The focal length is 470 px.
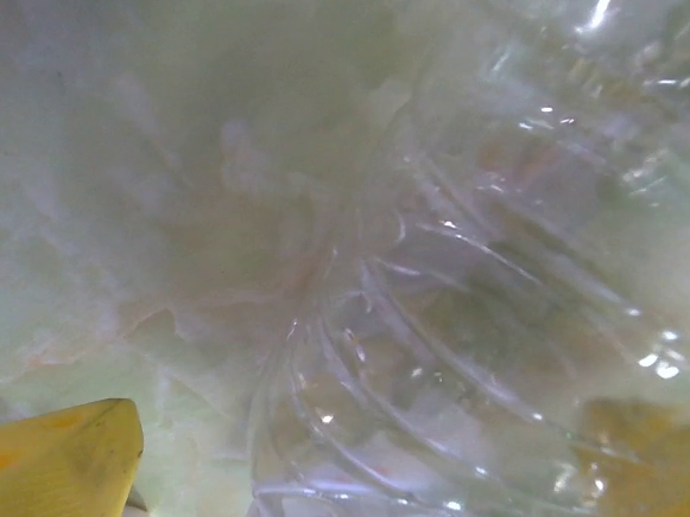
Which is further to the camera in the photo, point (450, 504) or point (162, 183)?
point (450, 504)

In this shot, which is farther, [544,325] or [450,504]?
[450,504]

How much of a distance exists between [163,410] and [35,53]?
8.6 cm

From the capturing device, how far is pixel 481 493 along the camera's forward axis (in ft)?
0.40

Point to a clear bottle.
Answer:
(482, 344)

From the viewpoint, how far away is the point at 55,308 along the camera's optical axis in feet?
0.36

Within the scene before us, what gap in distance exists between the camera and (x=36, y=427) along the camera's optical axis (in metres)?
0.08

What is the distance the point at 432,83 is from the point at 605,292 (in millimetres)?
56

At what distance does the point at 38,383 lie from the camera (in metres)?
0.12

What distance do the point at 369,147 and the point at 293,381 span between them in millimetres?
59

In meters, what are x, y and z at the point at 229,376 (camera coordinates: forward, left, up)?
(0.114, 0.028, -0.029)

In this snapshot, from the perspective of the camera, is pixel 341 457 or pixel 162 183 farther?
pixel 341 457

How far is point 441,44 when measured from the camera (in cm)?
7.4

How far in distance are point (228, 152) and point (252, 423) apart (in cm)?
7.1

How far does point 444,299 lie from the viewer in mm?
99

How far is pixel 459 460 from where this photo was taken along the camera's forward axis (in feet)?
0.39

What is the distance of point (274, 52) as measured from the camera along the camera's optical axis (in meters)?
0.08

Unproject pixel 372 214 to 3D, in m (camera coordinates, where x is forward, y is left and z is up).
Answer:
(0.090, -0.005, 0.009)
